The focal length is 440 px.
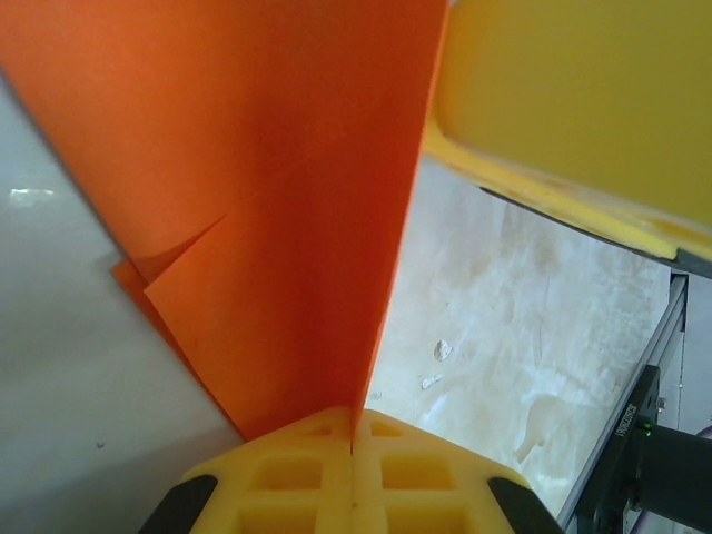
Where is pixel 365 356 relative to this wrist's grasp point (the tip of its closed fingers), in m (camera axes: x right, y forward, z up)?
(0.003, 0.001, 0.016)

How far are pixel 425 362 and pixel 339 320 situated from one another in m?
0.046

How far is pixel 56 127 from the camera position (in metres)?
0.057

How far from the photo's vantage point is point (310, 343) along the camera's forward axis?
0.089 m

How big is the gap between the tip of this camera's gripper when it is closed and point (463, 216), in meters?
0.075

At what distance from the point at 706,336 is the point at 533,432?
501 mm

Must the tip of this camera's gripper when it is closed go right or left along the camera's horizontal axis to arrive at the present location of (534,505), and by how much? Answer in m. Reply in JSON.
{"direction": "right", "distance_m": 0.024}

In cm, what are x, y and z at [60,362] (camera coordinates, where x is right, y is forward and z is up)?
(-4.1, 6.1, -1.3)

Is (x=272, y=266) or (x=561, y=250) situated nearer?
(x=272, y=266)

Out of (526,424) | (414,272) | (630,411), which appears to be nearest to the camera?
(414,272)

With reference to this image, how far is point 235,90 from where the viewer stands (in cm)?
7.3

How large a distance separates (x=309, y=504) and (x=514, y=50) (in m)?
0.058

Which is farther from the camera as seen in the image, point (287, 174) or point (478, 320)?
point (478, 320)

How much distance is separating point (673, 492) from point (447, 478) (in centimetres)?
32.6

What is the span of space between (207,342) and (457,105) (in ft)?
0.183

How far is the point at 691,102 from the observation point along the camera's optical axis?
3.4cm

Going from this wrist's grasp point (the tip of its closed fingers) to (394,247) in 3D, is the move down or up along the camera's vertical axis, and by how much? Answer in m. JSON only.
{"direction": "up", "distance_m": 0.039}

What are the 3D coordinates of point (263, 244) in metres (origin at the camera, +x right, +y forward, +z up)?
(-0.016, 0.081, 0.005)

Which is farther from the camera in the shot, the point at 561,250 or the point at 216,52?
the point at 561,250

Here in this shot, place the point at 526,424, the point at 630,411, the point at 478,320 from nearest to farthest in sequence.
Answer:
the point at 478,320 < the point at 526,424 < the point at 630,411

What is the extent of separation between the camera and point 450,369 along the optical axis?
138mm

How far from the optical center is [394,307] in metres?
0.114

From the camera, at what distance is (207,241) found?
7.5cm

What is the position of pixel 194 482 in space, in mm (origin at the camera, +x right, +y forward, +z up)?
(-22, 62, -30)

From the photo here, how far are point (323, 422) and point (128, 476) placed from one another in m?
0.033

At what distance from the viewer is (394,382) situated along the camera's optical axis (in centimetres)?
11.7

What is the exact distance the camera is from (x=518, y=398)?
181mm
